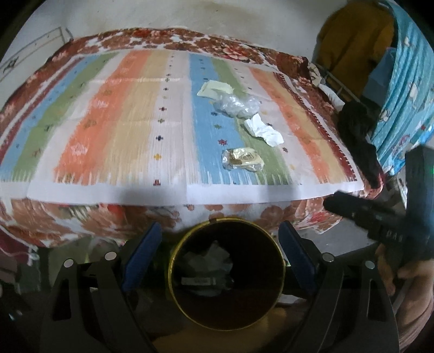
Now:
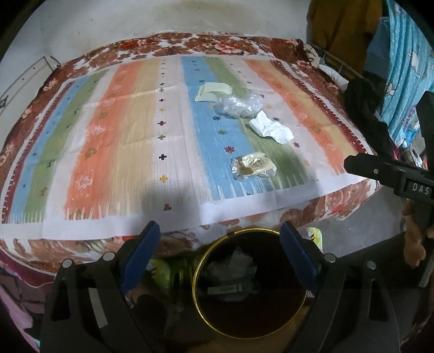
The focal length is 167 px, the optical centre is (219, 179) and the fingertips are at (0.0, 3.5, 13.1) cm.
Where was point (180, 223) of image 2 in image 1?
[167, 200]
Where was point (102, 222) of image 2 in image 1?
[90, 189]
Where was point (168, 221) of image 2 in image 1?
[155, 196]
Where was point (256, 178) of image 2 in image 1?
[244, 171]
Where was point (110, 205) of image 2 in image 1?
[101, 174]
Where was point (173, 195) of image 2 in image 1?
[164, 173]
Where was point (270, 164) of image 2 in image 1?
[258, 158]
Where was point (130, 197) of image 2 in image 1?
[122, 169]
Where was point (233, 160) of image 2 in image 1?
[224, 151]
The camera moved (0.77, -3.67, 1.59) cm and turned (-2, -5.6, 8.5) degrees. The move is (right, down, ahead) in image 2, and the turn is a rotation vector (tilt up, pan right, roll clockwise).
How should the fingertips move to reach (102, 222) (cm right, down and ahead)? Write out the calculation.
Same point in image 1: (90, 189)
Lens distortion: too large to triangulate
Estimated depth ≈ 23.9 cm
Right of the camera ≈ -20.9 cm
Down from the camera ≈ 7.7 cm
Offset = (right, down, depth) − fingertips = (-20.9, 7.7, 23.9) − (0.0, 3.5, 13.1) = (-20.9, 4.2, 10.8) cm
Is that point where the fingertips would close? no
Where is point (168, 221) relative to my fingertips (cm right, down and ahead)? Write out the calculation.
Same point in image 1: (155, 196)
Lens distortion: small
Without the rotation = (155, 196) rotated by (2, 5.6, -8.5) degrees = (176, 197)
Disparity in y = 197 − 221 = -24 px
Pixels from centre = 197 − 179 = 18 px
Depth = (focal length × move down − pixels from centre × move ahead) ÷ disparity = (167 × (-3.67) − 18 × 1.59) ÷ (-24) = (-612.89 − 28.62) ÷ (-24) = -641.51 ÷ (-24) = 26.7 cm
Right of the camera ≈ -8.7 cm
Down from the camera ≈ 7.2 cm
Offset = (right, down, depth) − fingertips = (-8.7, 7.2, 26.7) − (0.0, 3.5, 13.1) = (-8.7, 3.7, 13.6) cm
Is that point where the fingertips would close? no
